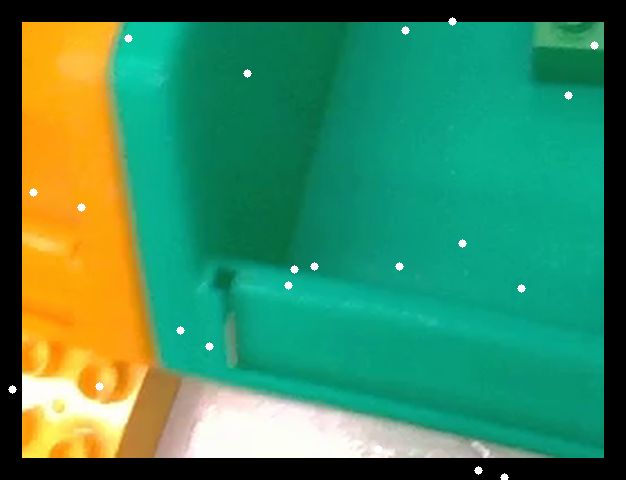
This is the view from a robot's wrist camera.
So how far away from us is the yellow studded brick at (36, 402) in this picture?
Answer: 0.188 metres
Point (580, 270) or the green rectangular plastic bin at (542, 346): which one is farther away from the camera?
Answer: Point (580, 270)
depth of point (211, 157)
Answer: 0.146 metres
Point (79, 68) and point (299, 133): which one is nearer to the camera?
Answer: Point (79, 68)
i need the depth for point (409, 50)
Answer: 0.202 metres
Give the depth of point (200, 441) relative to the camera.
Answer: 0.198 metres
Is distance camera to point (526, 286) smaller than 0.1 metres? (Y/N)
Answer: N
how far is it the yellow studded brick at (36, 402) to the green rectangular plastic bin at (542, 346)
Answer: 0.106 metres
